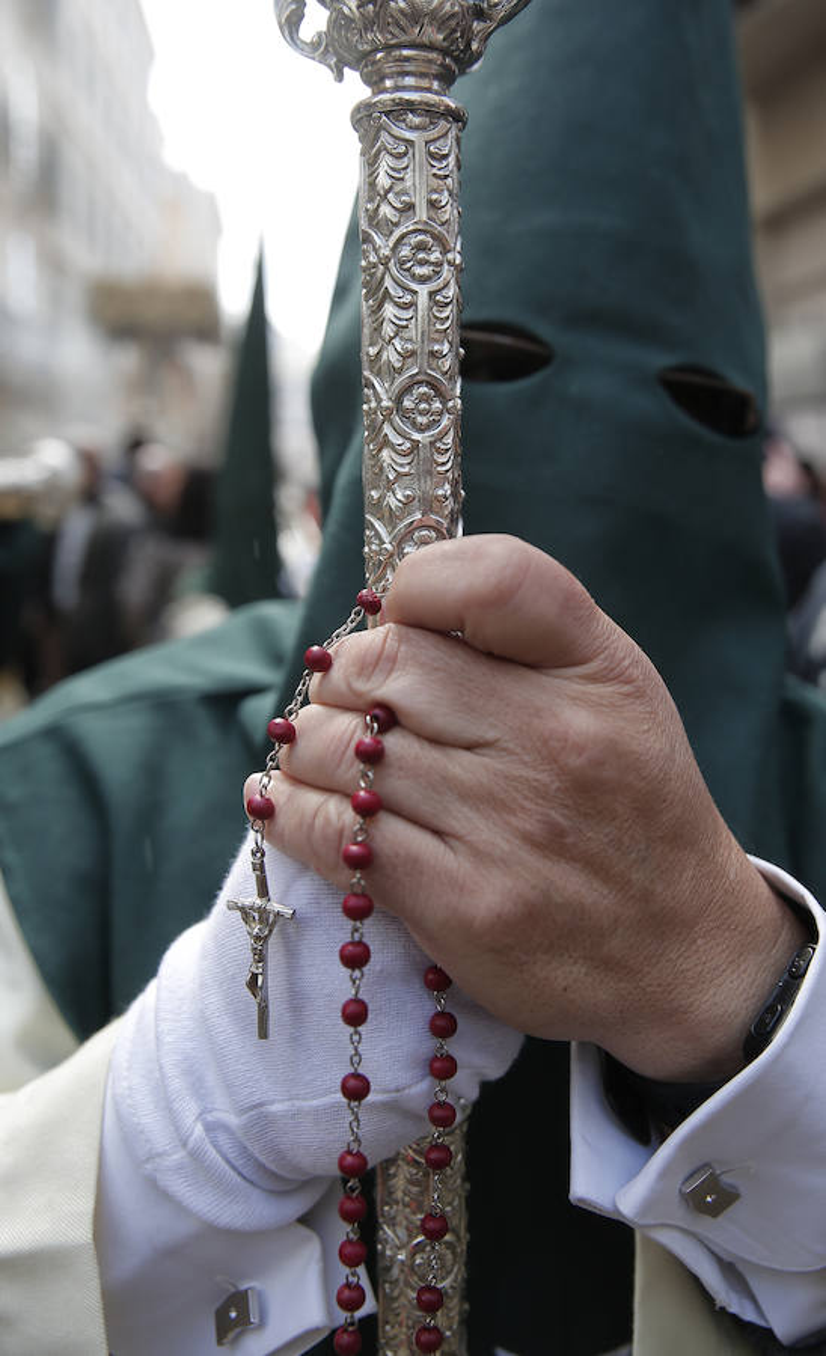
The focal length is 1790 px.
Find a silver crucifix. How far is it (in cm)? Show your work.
Pixel: (260, 936)
Edge pixels: (258, 847), (261, 1040)
Size in pixels = √((261 − 258)² + (1040 − 847)²) = 193 px
Real size ≈ 4.5 cm
Depth = focal length × real size ÷ size in pixels = 1790 × 4.5 ÷ 193 = 41.7 cm
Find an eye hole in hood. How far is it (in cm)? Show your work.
Pixel: (712, 400)
Edge pixels: (659, 372), (758, 425)
Size in pixels = √((758 − 659)² + (425 − 372)²) = 112 px
Real size ≈ 3.9 cm
Depth = focal length × real size ÷ size in pixels = 1790 × 3.9 ÷ 112 = 62.3 cm
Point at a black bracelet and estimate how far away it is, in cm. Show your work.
Pixel: (688, 1097)
Edge pixels: (623, 1121), (816, 948)
Size in pixels = √((816 − 623)² + (1121 − 948)²) = 259 px
Real size ≈ 6.4 cm
Depth = focal length × real size ÷ size in pixels = 1790 × 6.4 ÷ 259 = 44.2 cm
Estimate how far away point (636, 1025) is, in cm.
42.0
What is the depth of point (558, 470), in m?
0.554
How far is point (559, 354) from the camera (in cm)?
55.9
